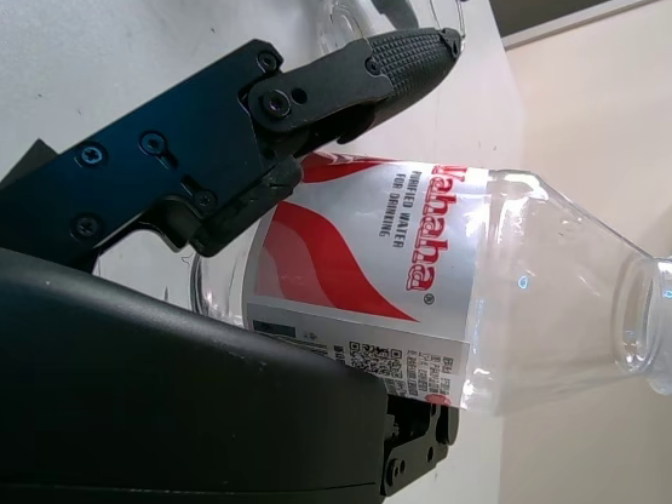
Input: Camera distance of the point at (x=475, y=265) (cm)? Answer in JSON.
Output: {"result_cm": 8.9}
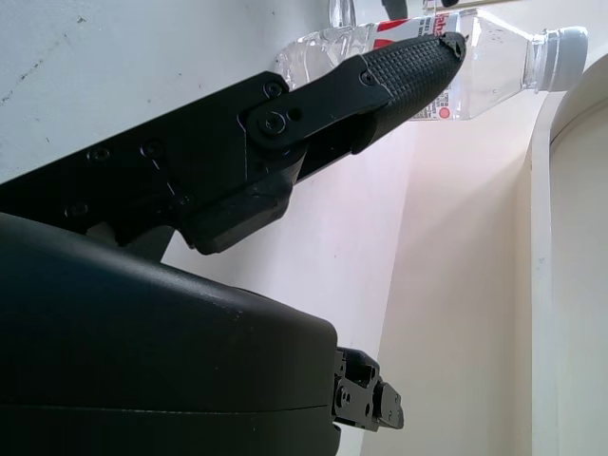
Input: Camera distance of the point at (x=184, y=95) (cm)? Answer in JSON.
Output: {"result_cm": 17.0}
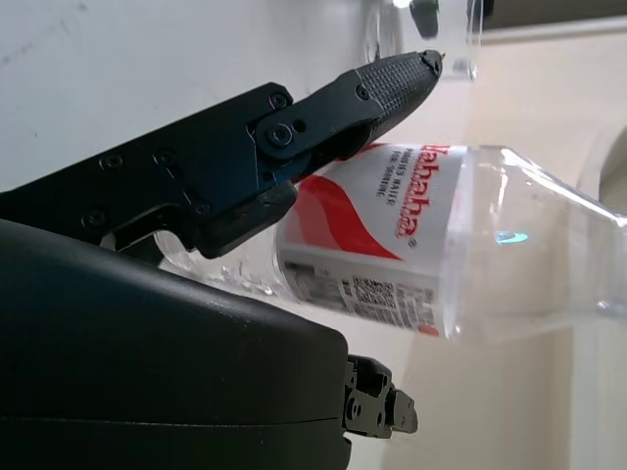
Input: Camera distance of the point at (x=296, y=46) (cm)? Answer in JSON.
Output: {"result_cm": 22.7}
